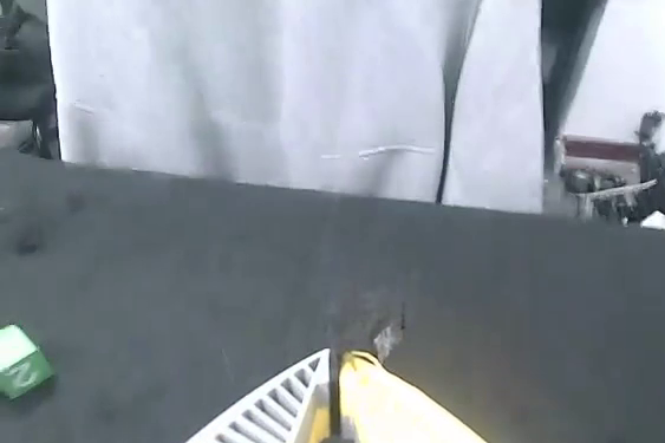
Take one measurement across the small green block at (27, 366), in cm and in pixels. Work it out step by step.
Physical size ≈ 4.1 cm
Opposite edges: (27, 333), (27, 391)
Size in pixels = 391 - 333 = 58 px
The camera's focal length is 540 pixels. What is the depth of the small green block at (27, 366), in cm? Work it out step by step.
Depth = focal length × physical size / size in pixels = 540 × 4.1 / 58 = 38.2 cm
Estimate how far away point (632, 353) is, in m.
0.40
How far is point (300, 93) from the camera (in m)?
0.66
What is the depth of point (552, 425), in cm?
35.4
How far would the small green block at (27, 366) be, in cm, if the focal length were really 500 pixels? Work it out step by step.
Depth = focal length × physical size / size in pixels = 500 × 4.1 / 58 = 35.3 cm
